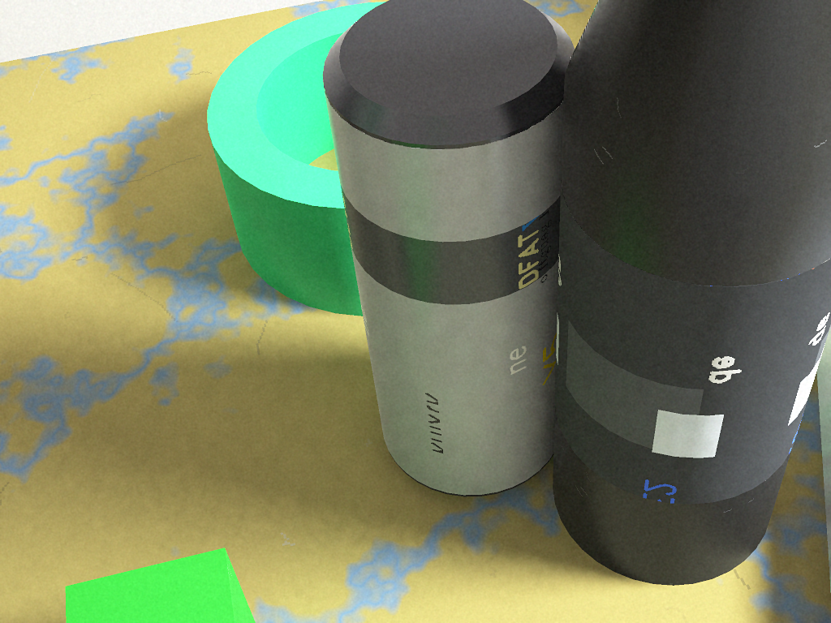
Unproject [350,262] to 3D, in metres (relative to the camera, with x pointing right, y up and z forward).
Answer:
(-0.020, 0.015, 0.341)

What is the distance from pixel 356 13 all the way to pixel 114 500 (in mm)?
188

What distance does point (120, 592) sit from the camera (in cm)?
25.2

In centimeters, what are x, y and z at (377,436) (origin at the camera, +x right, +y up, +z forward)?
(-1.1, -3.7, 32.7)

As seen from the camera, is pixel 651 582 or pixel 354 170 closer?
pixel 354 170

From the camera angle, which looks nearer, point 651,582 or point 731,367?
point 731,367

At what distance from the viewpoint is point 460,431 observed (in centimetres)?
28.3

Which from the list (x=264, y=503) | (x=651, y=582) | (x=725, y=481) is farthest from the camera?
(x=264, y=503)

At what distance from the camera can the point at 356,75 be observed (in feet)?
0.731

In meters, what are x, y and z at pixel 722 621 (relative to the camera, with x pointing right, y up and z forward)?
(0.078, -0.079, 0.280)

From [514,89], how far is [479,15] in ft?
0.088

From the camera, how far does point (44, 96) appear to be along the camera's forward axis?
45.4 cm

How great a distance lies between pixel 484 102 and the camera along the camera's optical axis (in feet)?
0.701

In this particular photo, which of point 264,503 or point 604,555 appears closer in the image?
point 604,555

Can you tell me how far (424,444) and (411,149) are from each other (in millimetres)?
103

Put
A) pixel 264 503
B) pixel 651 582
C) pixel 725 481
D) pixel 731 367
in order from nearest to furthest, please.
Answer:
pixel 731 367 → pixel 725 481 → pixel 651 582 → pixel 264 503

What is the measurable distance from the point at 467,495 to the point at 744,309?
0.396 feet

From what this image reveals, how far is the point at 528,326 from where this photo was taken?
0.259 m

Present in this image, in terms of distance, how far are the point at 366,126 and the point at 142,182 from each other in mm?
217

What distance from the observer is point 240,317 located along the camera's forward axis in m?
0.363

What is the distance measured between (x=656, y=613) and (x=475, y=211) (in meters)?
0.124

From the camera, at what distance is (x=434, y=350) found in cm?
26.0

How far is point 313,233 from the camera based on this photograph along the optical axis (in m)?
0.335
